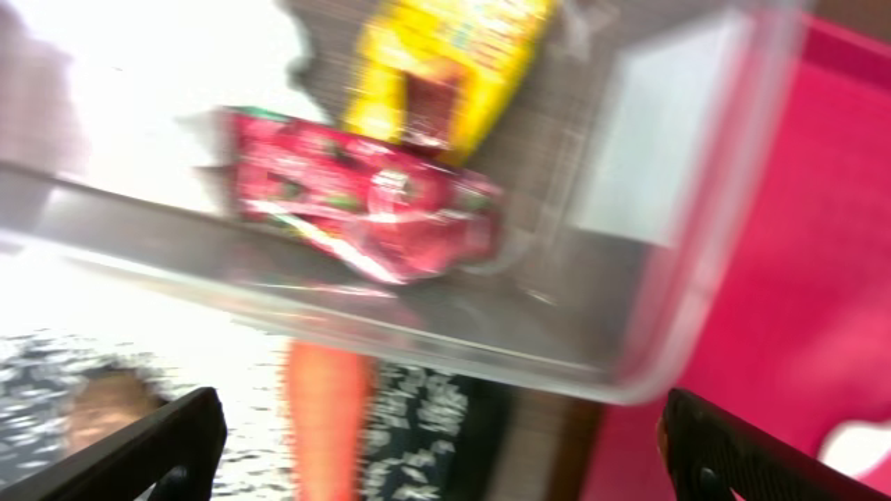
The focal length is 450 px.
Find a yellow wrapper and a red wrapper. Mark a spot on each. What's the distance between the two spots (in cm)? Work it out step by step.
Yellow wrapper: at (447, 49), depth: about 17.5 cm
Red wrapper: at (394, 213), depth: about 17.9 cm
Offset in the image plane: about 6.7 cm
Depth offset = 17.9 - 17.5 = 0.4 cm
Total distance = sqrt(offset in the image plane^2 + depth offset^2) = sqrt(6.7^2 + 0.4^2) = 6.7 cm
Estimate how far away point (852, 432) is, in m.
0.268
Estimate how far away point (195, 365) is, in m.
0.204
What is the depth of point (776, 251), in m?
0.257
